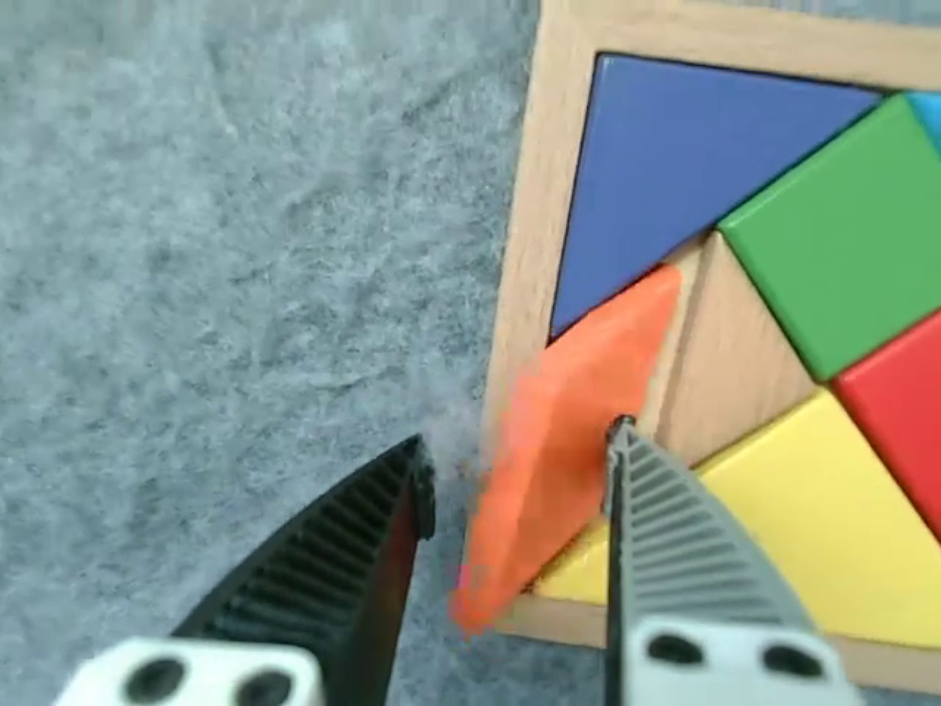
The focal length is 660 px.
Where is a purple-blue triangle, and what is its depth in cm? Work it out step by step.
Location: (691, 163)
Edge pixels: (600, 55), (719, 217)
Apparent size = √((719 − 600)² + (217 − 55)²) = 201 px
True size ≈ 3.4 cm
Depth = focal length × true size / apparent size = 660 × 3.4 / 201 = 11.2 cm
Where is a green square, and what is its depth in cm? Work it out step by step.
Location: (846, 237)
Edge pixels: (809, 159), (915, 321)
Apparent size = √((915 − 809)² + (321 − 159)²) = 194 px
True size ≈ 3.4 cm
Depth = focal length × true size / apparent size = 660 × 3.4 / 194 = 11.6 cm
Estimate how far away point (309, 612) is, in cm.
8.6
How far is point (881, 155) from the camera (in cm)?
11.0
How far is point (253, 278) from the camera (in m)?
0.129
